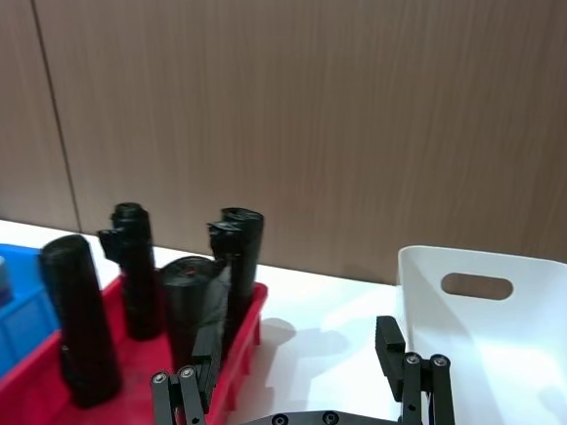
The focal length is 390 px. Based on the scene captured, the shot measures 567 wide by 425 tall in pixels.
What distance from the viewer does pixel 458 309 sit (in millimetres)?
457

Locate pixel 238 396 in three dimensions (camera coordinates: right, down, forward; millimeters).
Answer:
(-46, 185, 386)

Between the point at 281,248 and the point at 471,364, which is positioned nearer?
the point at 471,364

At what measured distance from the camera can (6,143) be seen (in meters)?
0.684

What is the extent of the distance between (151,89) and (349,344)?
1.484 ft

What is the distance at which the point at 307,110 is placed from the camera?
20.37 inches

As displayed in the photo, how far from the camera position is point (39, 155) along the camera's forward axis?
0.674 meters

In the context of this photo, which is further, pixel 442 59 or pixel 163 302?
pixel 442 59

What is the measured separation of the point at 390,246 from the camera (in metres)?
0.556

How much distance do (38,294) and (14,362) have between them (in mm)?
72

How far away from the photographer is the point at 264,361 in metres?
0.430

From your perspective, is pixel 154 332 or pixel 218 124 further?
pixel 218 124

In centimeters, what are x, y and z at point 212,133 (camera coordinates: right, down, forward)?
(-10.4, -11.7, 56.9)

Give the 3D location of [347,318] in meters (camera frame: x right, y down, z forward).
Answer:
(0.084, 0.140, 0.503)

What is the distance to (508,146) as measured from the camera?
0.463m

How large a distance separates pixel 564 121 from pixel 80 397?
587 millimetres

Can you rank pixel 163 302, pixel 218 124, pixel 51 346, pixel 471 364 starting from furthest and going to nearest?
pixel 218 124
pixel 471 364
pixel 51 346
pixel 163 302

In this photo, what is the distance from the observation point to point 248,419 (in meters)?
0.363

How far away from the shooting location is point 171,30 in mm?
530

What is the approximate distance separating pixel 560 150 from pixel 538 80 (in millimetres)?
89

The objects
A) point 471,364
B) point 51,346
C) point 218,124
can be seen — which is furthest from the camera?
point 218,124

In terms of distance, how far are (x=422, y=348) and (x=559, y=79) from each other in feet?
1.126

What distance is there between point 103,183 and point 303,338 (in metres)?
0.435
